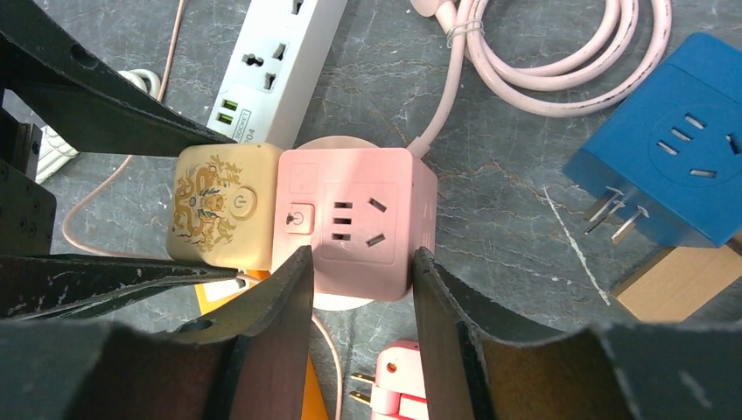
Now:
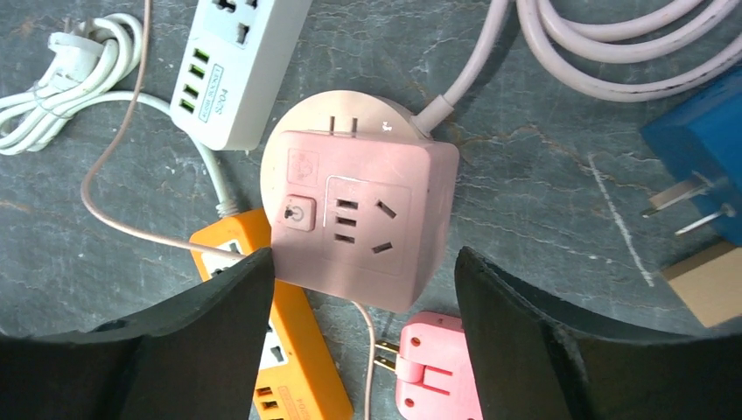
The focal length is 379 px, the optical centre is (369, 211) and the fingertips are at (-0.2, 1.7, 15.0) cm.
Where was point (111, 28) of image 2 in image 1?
[132, 79]
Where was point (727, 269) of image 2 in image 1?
[663, 275]
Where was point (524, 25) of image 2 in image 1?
[480, 72]
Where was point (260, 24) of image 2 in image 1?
[285, 71]
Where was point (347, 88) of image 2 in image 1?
[337, 133]
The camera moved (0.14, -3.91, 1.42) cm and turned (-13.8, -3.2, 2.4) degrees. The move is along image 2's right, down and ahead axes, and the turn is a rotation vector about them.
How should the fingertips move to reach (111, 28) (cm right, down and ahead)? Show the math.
In image 1: (132, 79)
Lens distortion: small
Corrected for the turn = (132, 79) rotated by (13.8, 3.2, -2.4) degrees = (127, -17)
Disparity in y = -17 - 28 = -45 px
Pixels from centre = -17 - 211 = -228 px
Depth = (focal length × move down - pixels from centre × move ahead) / disparity = (379 × (-3.91) - (-228) × 1.42) / (-45) = (-1481.89 - (-323.76)) / (-45) = -1158.13 / (-45) = 25.7 cm
Right of the camera ≈ -17.6 cm
Down from the camera ≈ -12.6 cm
From the fingertips = (right, down, depth) - fingertips = (-17.6, -12.6, 25.7) - (-0.2, 1.7, 15.0) = (-17.4, -14.3, 10.7) cm
Between the fingers? no
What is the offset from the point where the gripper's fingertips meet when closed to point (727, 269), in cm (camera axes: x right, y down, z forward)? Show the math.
In image 1: (663, 275)
Lens distortion: small
Corrected for the turn = (663, 275) rotated by (13.8, 3.2, -2.4) degrees = (697, 171)
Disparity in y = 171 - 269 = -98 px
Pixels from centre = 171 - 211 = -40 px
Depth = (focal length × move down - pixels from centre × move ahead) / disparity = (379 × (-3.91) - (-40) × 1.42) / (-98) = (-1481.89 - (-56.8)) / (-98) = -1425.09 / (-98) = 14.5 cm
Right of the camera = (x - centre x) × depth / focal length = (727 - 369) × 14.5 / 379 = 13.7 cm
Down from the camera = (y - centre y) × depth / focal length = (269 - 211) × 14.5 / 379 = 2.2 cm
From the fingertips = (right, down, depth) - fingertips = (13.7, 2.2, 14.5) - (-0.2, 1.7, 15.0) = (13.9, 0.5, -0.5) cm
Between the fingers? no
